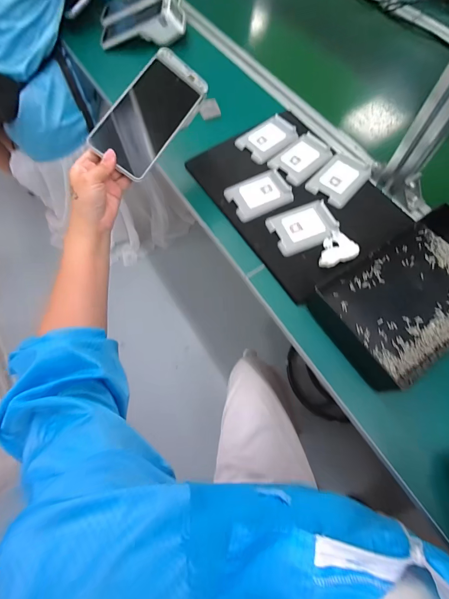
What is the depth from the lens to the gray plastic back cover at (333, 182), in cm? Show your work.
Edge pixels: (363, 164), (327, 202)
Actual size across the view ≈ 9.3 cm
Size in the image = √((363 − 327)² + (202 − 164)²) = 52 px
Focal length ≈ 290 px
Depth = focal length × actual size / size in the image = 290 × 9.3 / 52 = 51.9 cm
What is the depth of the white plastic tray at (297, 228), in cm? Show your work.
Edge pixels: (277, 243), (336, 220)
Actual size across the view ≈ 10.3 cm
Size in the image = √((336 − 277)² + (243 − 220)²) = 63 px
Depth = focal length × actual size / size in the image = 290 × 10.3 / 63 = 47.4 cm
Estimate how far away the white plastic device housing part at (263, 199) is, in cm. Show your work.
Edge pixels: (235, 213), (291, 188)
Actual size across the view ≈ 10.6 cm
Size in the image = √((291 − 235)² + (213 − 188)²) = 61 px
Depth = focal length × actual size / size in the image = 290 × 10.6 / 61 = 50.4 cm
